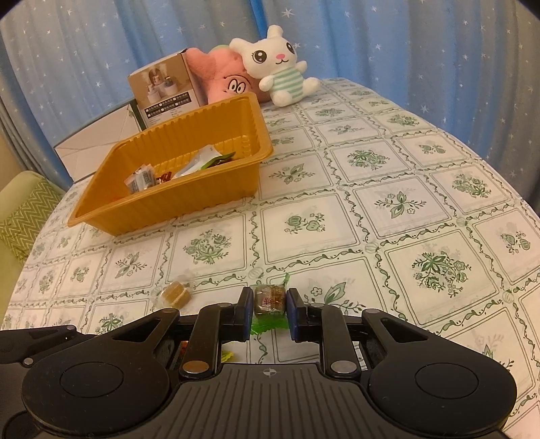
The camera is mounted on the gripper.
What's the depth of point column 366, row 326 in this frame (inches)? Somewhere near 3.2 in.
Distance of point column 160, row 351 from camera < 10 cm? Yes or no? Yes.
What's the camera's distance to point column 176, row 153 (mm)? The depth is 401 mm.
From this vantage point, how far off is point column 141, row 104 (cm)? Point column 141, row 104 sits about 45.5 cm away.
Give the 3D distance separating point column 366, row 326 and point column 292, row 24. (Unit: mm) Roughly 721 mm in a straight line.
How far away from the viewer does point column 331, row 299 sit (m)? Its depth is about 0.180 m.
